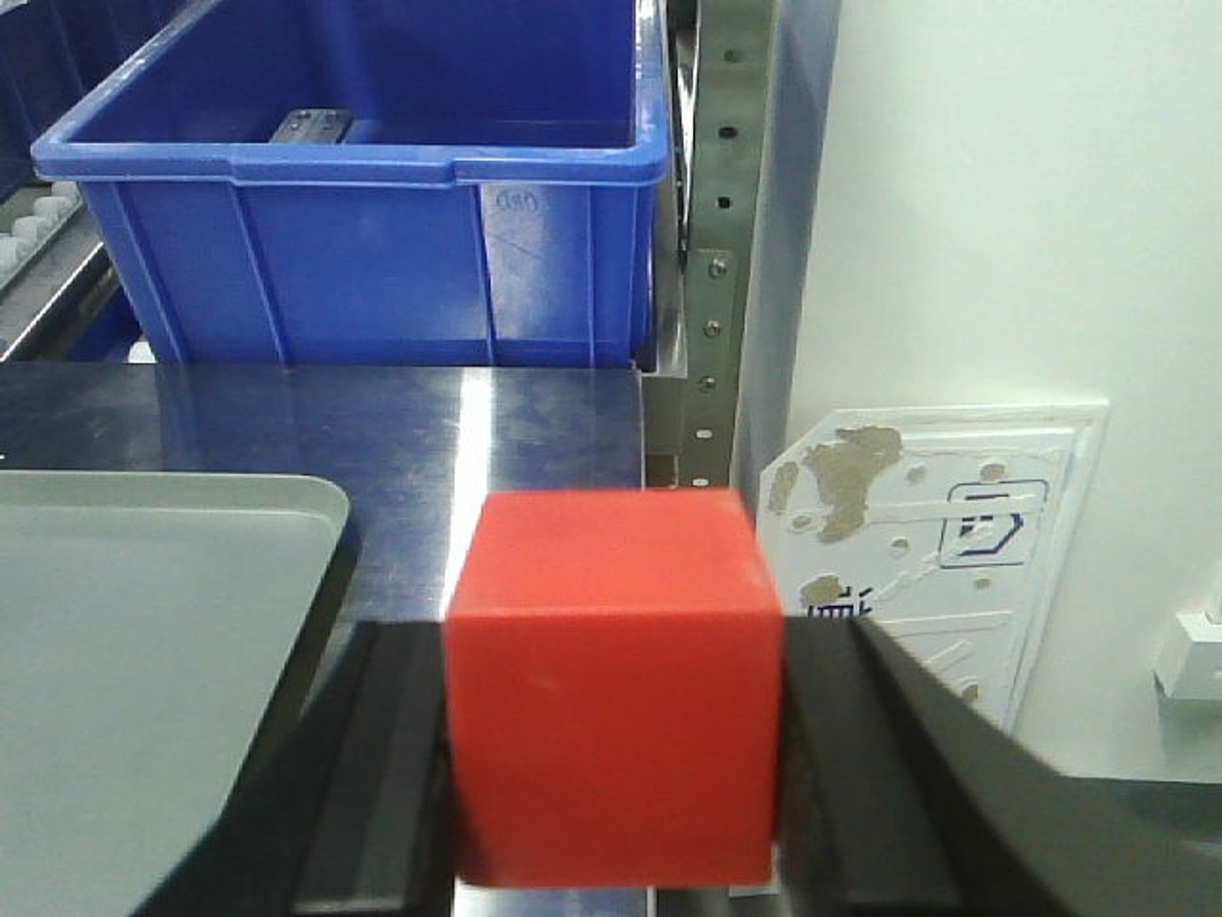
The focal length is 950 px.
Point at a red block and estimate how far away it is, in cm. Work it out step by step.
Location: (615, 631)
Edge pixels: (447, 688), (779, 688)
Size in the image = 779 − 447 = 332 px
True size ≈ 3.3 cm
Distance from the camera = focal length × true size ÷ size in the image = 950 × 3.3 ÷ 332 = 9.4 cm
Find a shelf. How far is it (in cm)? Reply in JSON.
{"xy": [720, 211], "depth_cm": 67.6}
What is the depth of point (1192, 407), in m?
0.855
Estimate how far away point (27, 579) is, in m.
0.413
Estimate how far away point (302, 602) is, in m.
0.405
